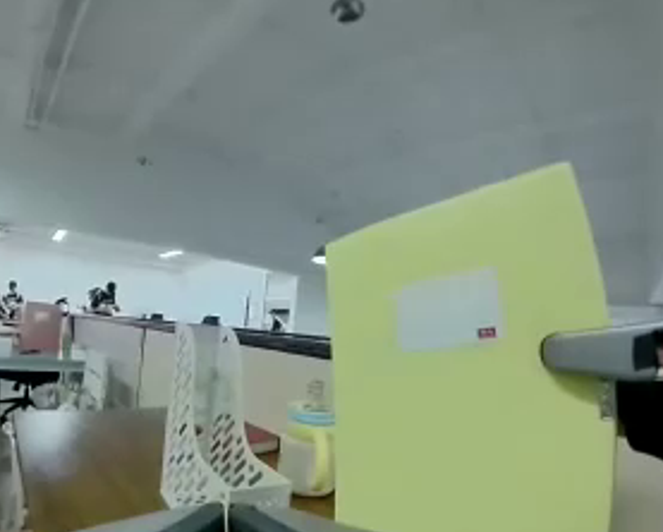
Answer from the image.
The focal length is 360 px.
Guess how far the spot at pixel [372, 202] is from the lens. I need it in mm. 6867 mm
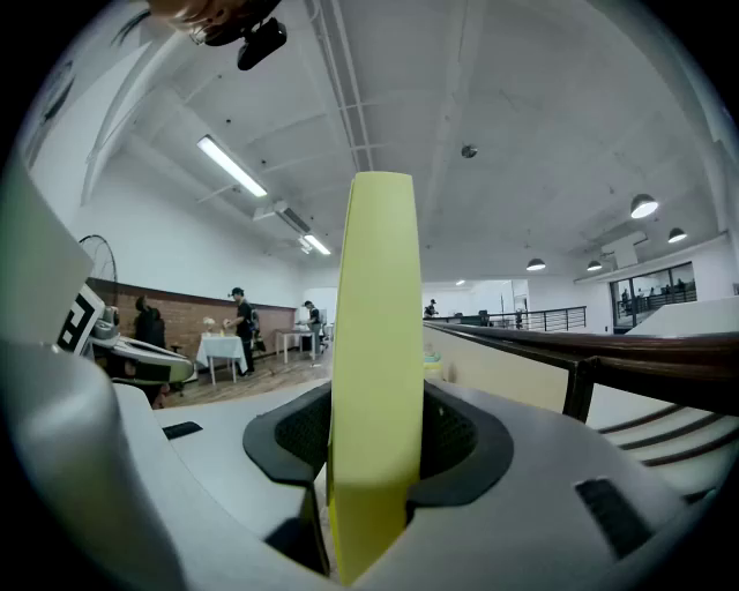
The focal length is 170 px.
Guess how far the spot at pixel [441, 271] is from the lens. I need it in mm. 5248 mm
